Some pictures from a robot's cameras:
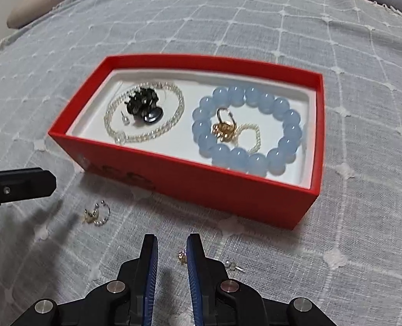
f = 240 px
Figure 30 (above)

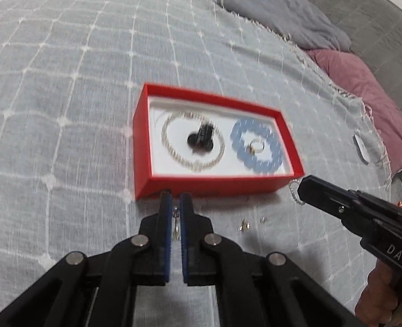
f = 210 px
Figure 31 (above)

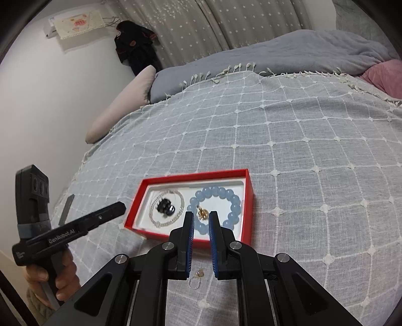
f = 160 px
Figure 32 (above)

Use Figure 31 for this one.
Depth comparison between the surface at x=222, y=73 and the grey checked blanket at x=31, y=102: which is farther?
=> the surface at x=222, y=73
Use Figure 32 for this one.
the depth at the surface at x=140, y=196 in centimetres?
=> About 24.9 centimetres.
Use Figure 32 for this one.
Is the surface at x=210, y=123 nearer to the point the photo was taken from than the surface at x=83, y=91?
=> yep
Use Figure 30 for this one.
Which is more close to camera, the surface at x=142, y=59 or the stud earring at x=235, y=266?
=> The stud earring at x=235, y=266 is the nearer one.
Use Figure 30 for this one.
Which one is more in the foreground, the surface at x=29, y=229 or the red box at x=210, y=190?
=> The red box at x=210, y=190 is nearer the lens.
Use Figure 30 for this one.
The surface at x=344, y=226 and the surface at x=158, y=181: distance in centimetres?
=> It comes to 13.2 centimetres.
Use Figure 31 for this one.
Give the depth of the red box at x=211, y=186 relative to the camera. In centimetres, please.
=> Estimated at 17.8 centimetres.
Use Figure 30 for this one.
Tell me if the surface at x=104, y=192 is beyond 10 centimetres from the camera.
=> yep
